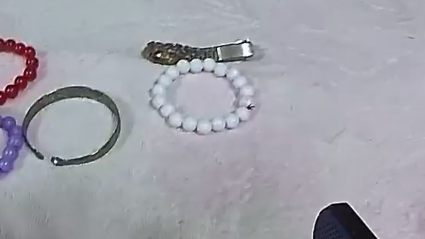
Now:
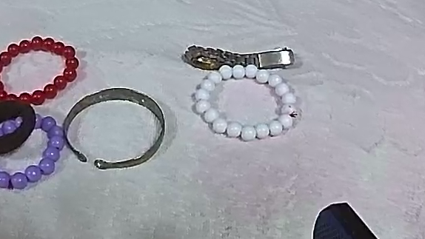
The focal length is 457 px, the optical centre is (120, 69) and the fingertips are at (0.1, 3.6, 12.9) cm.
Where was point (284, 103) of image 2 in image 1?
[241, 96]
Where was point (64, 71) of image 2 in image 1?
[24, 71]
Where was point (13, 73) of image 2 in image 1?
out of view
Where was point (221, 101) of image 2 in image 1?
[178, 95]
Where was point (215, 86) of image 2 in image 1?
[172, 81]
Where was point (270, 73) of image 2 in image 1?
[229, 66]
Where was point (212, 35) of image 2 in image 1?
[175, 31]
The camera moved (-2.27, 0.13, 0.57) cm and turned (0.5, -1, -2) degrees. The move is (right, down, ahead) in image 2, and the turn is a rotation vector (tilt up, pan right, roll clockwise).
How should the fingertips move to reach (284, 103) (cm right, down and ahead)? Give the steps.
Same point in image 1: (241, 96)
Lens distortion: too large to triangulate
Depth ≈ 29.3 cm
Right of the camera ≈ 11.0 cm
Down from the camera ≈ 2.3 cm
Offset = (right, down, depth) - fingertips = (11.0, 2.3, 29.3) - (0.1, 3.6, 12.9) = (10.9, -1.3, 16.4) cm
Is that point where the fingertips would close? no
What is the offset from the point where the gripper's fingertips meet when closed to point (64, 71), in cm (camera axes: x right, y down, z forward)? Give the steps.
Same point in image 1: (24, 71)
Lens distortion: small
Without the rotation = (24, 71) rotated by (-0.5, 1, 2) degrees = (32, 72)
Disparity in x = 32 - 64 = -32 px
Pixels from centre = 32 - 120 = -88 px
Depth = (focal length × move right - pixels from centre × move ahead) / disparity = (457 × (-2.27) - (-88) × 0.57) / (-32) = (-1037.39 - (-50.16)) / (-32) = -987.23 / (-32) = 30.9 cm
Right of the camera = (x - centre x) × depth / focal length = (64 - 120) × 30.9 / 457 = -3.8 cm
Down from the camera = (y - centre y) × depth / focal length = (71 - 69) × 30.9 / 457 = 0.1 cm
Offset = (right, down, depth) - fingertips = (-3.8, 0.1, 30.9) - (0.1, 3.6, 12.9) = (-3.9, -3.5, 18.0) cm
Is that point where the fingertips would close? no
